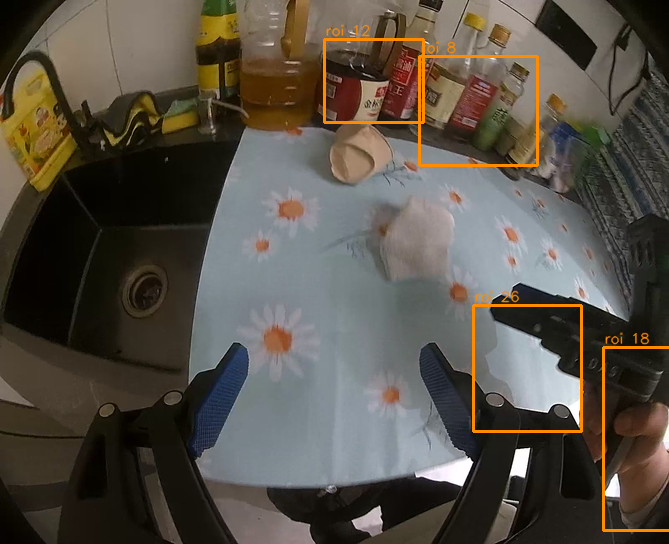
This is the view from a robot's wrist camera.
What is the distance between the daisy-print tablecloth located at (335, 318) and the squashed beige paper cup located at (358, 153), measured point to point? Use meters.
0.173 metres
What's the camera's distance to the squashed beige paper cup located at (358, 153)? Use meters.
0.253 metres
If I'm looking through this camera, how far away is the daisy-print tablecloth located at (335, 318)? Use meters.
0.217 metres
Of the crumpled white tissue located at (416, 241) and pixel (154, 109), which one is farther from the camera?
Pixel (154, 109)
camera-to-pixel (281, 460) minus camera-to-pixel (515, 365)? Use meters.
-0.062 metres
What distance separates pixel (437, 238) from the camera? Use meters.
0.227 metres
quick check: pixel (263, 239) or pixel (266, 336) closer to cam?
Pixel (266, 336)
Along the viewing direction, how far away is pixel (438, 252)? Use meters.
0.227 metres
